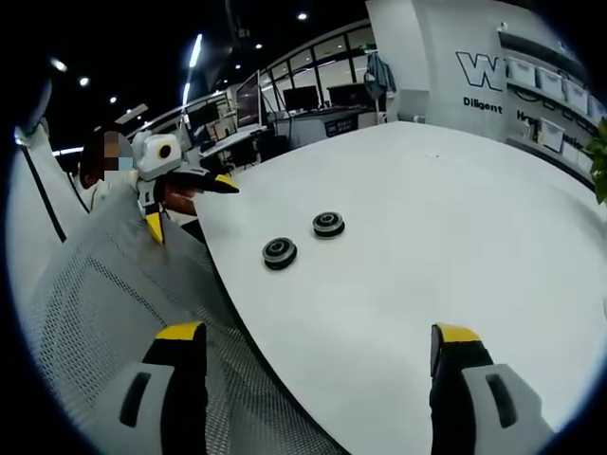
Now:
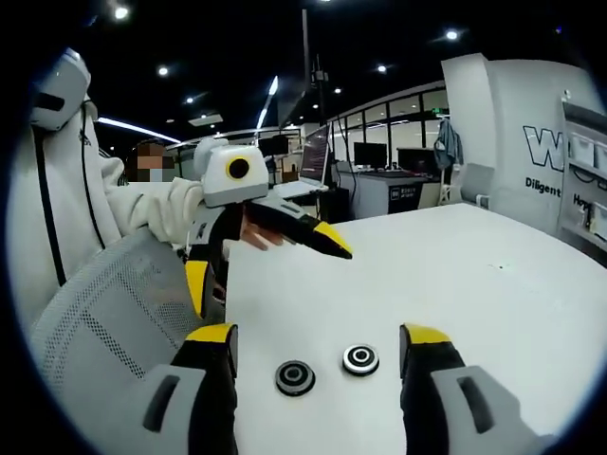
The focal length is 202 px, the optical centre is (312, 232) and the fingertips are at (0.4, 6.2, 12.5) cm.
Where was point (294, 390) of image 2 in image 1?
[281, 259]
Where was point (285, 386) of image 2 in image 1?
[272, 258]
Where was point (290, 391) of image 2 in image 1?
[278, 262]
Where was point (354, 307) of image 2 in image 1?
[311, 198]
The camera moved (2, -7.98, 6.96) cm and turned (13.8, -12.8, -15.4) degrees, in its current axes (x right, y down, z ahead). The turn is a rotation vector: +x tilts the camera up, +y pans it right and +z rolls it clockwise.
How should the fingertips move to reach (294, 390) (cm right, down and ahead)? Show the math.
In image 1: (281, 259)
Lens distortion: too large to triangulate
Depth ~ 15.9 cm
Right of the camera ~ -1.8 cm
Down from the camera ~ 16.1 cm
Offset = (right, down, depth) - fingertips = (-1.8, 16.1, 15.9) - (0.4, 6.2, 12.5) = (-2.2, 9.9, 3.4) cm
Between the fingers? no
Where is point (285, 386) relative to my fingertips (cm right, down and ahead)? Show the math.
In image 1: (272, 258)
Lens distortion: too large to triangulate
Depth ~ 16.3 cm
Right of the camera ~ -2.9 cm
Down from the camera ~ 15.9 cm
Offset = (right, down, depth) - fingertips = (-2.9, 15.9, 16.3) - (0.4, 6.2, 12.5) = (-3.3, 9.7, 3.8) cm
Between the fingers? no
